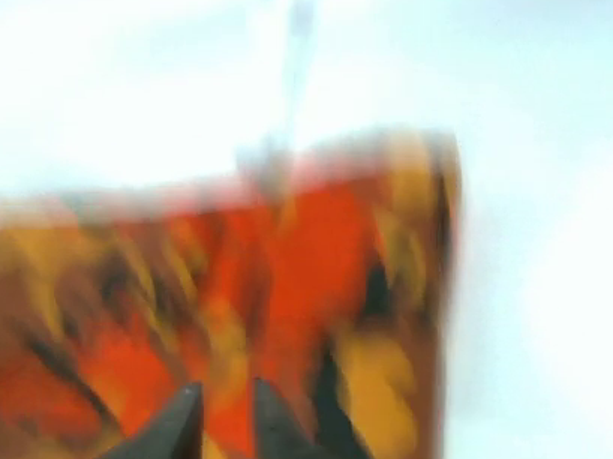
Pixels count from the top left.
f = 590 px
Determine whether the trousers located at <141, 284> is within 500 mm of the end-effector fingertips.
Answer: Yes.
